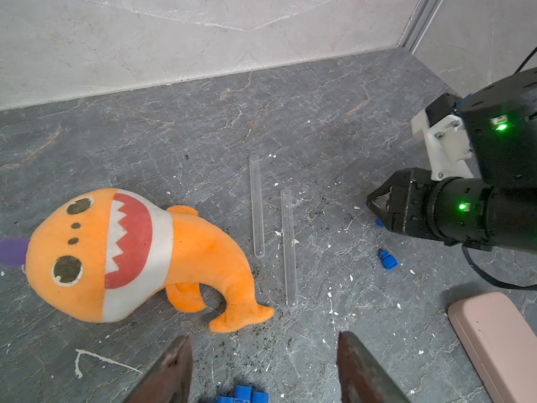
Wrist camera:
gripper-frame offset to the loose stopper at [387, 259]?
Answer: In the tool frame, the offset from the fingertips to the loose stopper at [387, 259] is 15.8 cm to the right, 11.4 cm down and 19.8 cm forward.
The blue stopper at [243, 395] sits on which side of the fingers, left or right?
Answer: For the blue stopper at [243, 395], it's left.
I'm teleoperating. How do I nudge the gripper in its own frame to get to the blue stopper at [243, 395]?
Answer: The TCP reaches the blue stopper at [243, 395] after a tool-frame translation of 2.0 cm to the left, 16.7 cm down and 7.5 cm forward.
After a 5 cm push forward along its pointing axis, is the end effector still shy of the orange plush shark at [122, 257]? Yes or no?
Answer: Yes
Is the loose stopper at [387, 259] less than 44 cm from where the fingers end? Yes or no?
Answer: Yes
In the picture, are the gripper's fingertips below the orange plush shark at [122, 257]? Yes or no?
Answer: Yes.
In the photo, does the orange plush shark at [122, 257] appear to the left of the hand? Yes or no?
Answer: Yes
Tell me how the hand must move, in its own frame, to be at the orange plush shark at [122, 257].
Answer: Move the gripper 12.3 cm to the left, 4.8 cm down and 11.6 cm forward.
